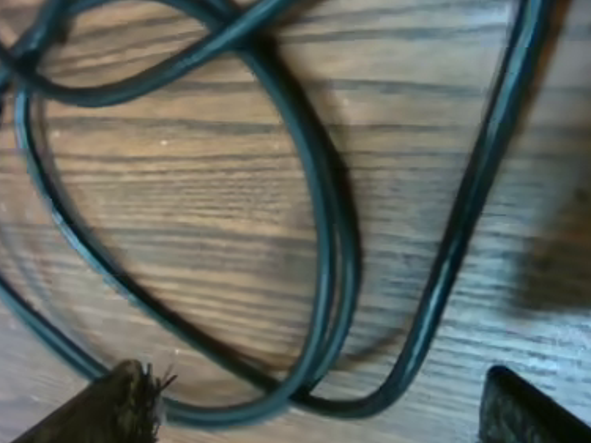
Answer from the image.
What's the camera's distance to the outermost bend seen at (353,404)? 13.9cm
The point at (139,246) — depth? 15.8cm
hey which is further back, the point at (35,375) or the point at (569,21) the point at (35,375)
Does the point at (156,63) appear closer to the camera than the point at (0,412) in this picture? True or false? true
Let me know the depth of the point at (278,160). 12.0cm
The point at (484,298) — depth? 11.0cm
